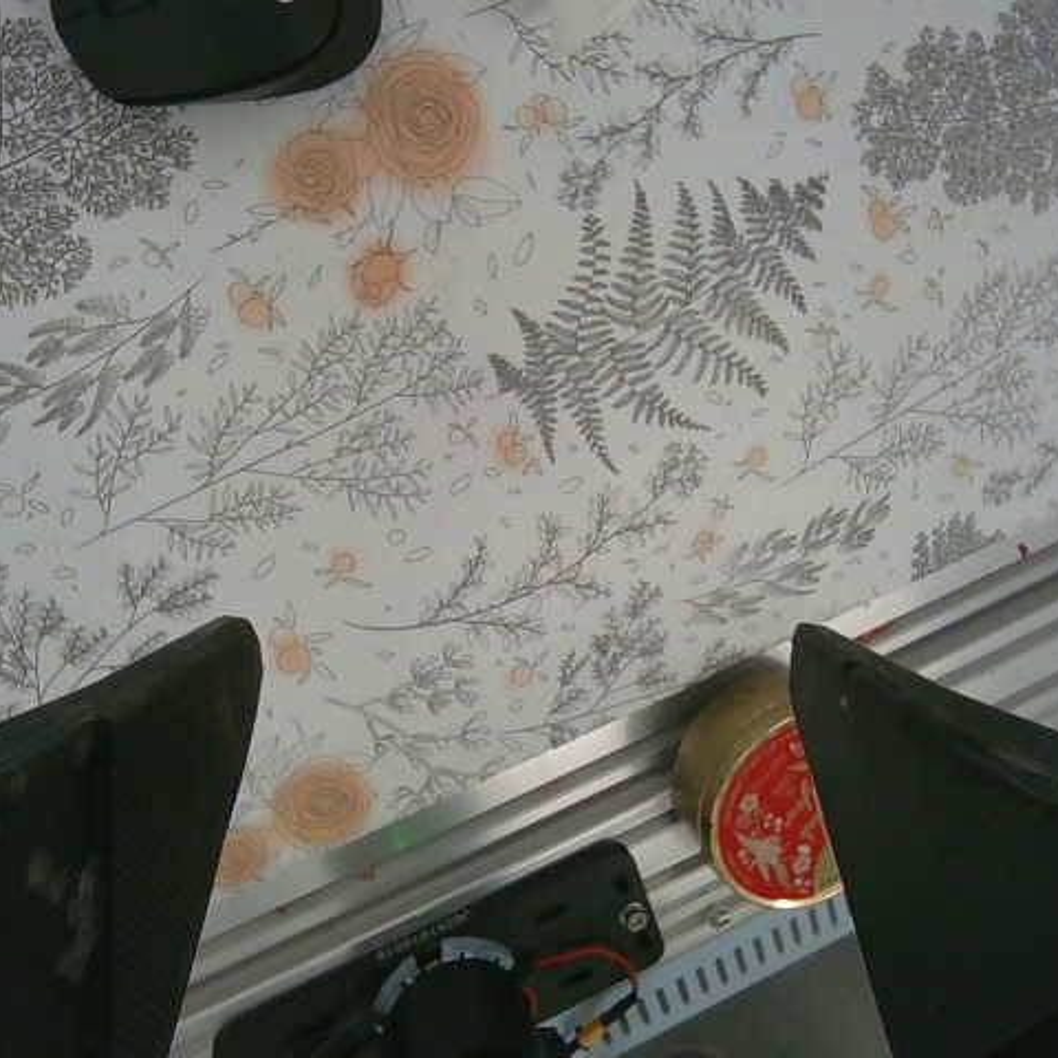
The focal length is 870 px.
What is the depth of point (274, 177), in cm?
29.5
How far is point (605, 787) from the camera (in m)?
0.394
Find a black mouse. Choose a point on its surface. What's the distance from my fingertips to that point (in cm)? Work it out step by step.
Where the fingertips would meet: at (520, 639), depth ≈ 14.9 cm
Black mouse: at (153, 54), depth ≈ 25.8 cm
Ahead = object depth - fingertip depth = 25.8 - 14.9 = 10.9 cm
Right of the fingertips ≈ -11.0 cm
Down from the fingertips ≈ -16.3 cm
Total distance = √(ahead² + right² + down²) = √(10.9² + (-11.0)² + (-16.3)²) = 22.5 cm
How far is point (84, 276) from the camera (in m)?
0.287
